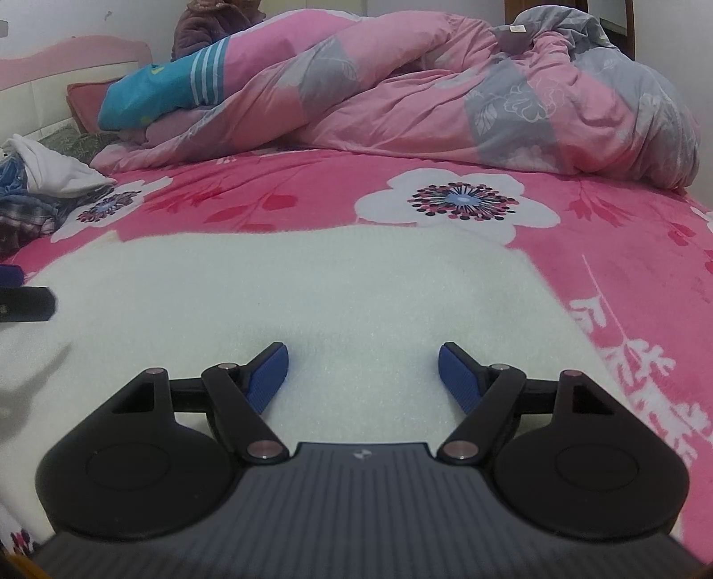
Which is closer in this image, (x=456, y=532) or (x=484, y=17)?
(x=456, y=532)

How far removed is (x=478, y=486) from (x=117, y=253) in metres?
0.319

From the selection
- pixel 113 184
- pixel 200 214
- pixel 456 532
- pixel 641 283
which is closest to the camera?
pixel 456 532

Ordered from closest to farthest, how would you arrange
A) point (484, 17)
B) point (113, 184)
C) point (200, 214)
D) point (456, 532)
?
point (456, 532) < point (200, 214) < point (113, 184) < point (484, 17)

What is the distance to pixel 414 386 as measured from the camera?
0.123 meters

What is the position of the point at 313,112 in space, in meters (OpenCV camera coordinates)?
(-0.100, -0.331, 0.617)

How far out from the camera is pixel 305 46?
0.605m

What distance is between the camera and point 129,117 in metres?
0.611

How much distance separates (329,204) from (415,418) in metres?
0.318

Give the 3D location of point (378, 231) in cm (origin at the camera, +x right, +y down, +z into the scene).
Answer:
(1.2, -3.3, 25.5)

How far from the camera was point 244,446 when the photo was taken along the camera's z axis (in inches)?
2.25

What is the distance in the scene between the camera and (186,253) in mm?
239

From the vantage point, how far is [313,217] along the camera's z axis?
36.5 centimetres

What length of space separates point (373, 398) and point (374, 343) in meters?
0.030

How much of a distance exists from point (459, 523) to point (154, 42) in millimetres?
1940

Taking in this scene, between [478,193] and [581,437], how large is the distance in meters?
0.399

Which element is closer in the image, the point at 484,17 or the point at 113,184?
the point at 113,184

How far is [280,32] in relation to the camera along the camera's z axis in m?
0.585

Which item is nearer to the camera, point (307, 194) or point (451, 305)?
point (451, 305)

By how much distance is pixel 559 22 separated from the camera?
0.519 metres

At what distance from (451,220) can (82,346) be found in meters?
0.339

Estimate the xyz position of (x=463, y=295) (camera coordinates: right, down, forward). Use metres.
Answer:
(0.055, 0.011, 0.175)

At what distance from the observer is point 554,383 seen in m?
0.079
